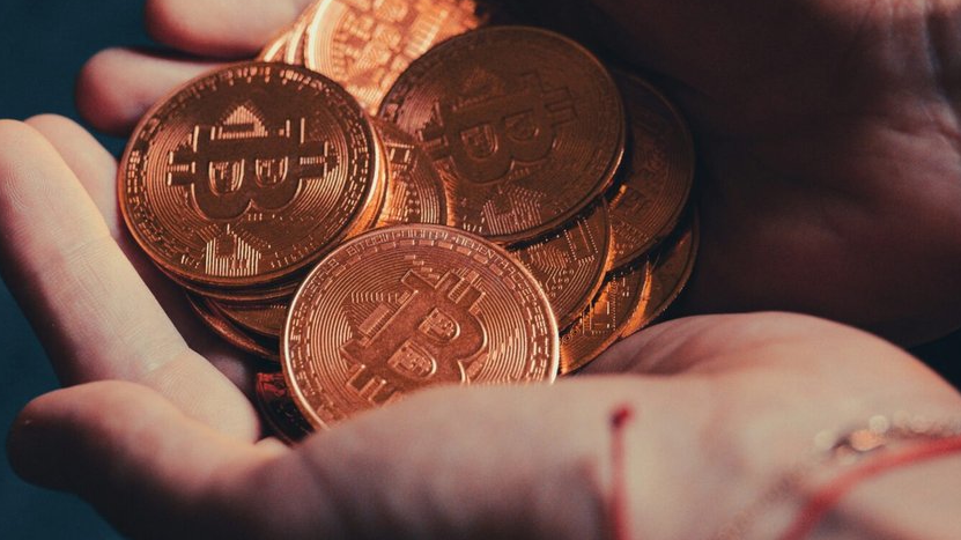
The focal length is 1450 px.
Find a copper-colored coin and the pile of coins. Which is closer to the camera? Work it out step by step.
Copper-colored coin: pixel (413, 322), depth: about 22.5 cm
Pile of coins: pixel (413, 195), depth: about 24.8 cm
Compare the depths: 22.5 < 24.8
Closer to the camera: copper-colored coin
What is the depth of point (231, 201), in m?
0.24
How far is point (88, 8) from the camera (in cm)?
35.1
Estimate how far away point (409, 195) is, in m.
0.25
